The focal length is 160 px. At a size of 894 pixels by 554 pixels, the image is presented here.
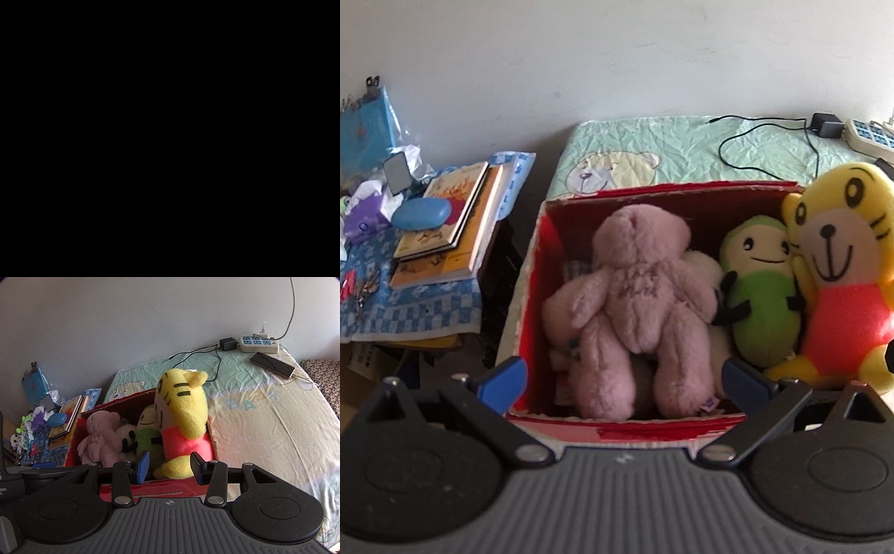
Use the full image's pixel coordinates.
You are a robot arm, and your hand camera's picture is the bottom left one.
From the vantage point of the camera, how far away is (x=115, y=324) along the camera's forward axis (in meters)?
0.540

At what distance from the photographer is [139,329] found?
564 millimetres

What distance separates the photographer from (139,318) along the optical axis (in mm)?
532

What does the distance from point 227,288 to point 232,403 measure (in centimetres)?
44.6

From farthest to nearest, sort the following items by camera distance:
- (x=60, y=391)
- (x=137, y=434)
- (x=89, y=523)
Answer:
(x=60, y=391) → (x=137, y=434) → (x=89, y=523)

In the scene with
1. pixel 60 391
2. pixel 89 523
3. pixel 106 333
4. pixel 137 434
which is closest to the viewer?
pixel 89 523

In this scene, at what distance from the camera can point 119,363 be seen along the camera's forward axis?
68.0cm

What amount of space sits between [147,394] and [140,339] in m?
0.394

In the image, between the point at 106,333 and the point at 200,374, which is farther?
the point at 106,333

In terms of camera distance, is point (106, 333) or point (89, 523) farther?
point (106, 333)

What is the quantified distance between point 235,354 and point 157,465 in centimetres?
49.7

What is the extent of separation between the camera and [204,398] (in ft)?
0.725

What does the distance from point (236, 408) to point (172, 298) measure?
17.81 inches

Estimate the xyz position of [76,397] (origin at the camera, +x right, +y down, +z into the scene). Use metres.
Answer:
(-0.431, -0.082, 0.639)

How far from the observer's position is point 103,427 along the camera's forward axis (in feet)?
0.900

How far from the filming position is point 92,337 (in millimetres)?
569

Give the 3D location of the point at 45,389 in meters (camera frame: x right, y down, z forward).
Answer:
(-0.673, -0.139, 0.659)

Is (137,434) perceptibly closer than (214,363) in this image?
Yes

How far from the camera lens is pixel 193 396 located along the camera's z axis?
7.79 inches

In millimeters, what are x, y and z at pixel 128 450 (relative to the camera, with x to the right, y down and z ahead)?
(-74, 61, 269)

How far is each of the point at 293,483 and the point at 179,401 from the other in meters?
0.281

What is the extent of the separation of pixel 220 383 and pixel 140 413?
0.261m

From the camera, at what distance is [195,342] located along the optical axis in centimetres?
60.9
